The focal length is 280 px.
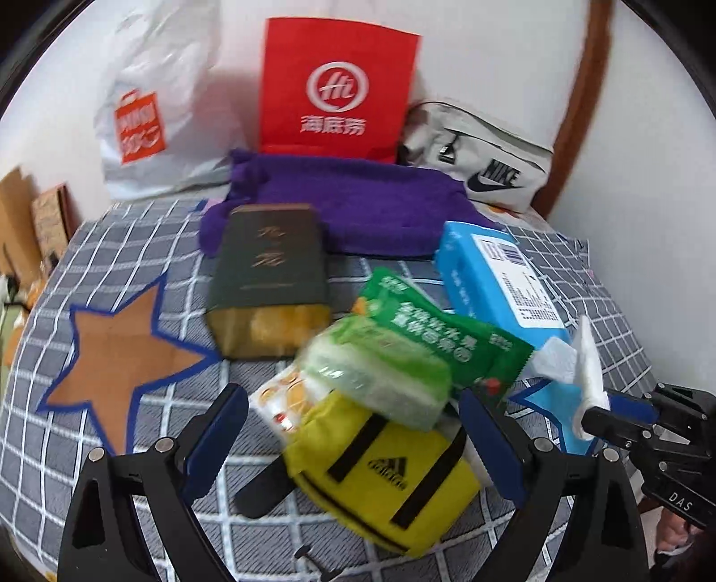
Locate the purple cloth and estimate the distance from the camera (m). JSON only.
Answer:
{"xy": [358, 202], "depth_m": 0.362}

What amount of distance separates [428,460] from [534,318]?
0.140 m

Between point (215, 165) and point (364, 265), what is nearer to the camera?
point (364, 265)

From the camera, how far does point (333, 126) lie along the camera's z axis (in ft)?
1.158

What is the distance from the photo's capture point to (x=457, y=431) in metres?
0.144

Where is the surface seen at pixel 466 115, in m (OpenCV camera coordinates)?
(0.198, -0.340, 0.358)

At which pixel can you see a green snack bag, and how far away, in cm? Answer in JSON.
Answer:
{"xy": [439, 331], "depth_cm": 17.3}

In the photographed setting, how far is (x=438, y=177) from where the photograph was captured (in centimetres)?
41.2

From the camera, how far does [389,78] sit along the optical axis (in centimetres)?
29.8

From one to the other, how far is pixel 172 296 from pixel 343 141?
0.336 metres

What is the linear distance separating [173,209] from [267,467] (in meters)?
0.342

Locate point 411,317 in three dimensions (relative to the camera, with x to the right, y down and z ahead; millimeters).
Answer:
(39, 4, 182)

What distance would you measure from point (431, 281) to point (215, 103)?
37.0 centimetres

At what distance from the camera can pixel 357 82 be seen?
0.983ft

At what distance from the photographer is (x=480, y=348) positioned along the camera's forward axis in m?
0.158

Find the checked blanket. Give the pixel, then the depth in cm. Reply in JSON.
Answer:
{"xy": [134, 242], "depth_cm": 25.0}

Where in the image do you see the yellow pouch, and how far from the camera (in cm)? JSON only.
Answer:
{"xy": [385, 484], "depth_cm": 13.0}

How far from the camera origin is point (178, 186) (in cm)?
31.5

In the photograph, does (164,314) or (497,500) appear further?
(164,314)

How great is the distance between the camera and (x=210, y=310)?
144 millimetres

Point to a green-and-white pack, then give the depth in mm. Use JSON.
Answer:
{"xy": [381, 376], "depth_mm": 127}

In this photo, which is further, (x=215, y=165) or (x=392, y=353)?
(x=215, y=165)

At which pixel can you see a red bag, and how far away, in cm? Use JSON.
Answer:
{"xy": [336, 90], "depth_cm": 30.6}
